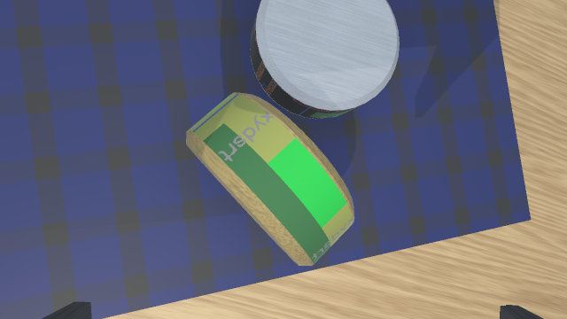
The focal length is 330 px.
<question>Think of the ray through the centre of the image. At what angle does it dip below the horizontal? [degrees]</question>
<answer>~77 deg</answer>
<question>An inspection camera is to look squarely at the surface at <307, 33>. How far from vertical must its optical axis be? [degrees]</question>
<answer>~0 deg</answer>
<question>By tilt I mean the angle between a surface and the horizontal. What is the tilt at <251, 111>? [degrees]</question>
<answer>~41 deg</answer>
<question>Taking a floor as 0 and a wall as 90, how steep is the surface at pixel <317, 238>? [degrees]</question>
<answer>~39 deg</answer>
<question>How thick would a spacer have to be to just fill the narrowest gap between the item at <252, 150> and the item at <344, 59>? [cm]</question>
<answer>~2.2 cm</answer>
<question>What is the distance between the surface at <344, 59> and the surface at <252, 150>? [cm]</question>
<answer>~9.1 cm</answer>
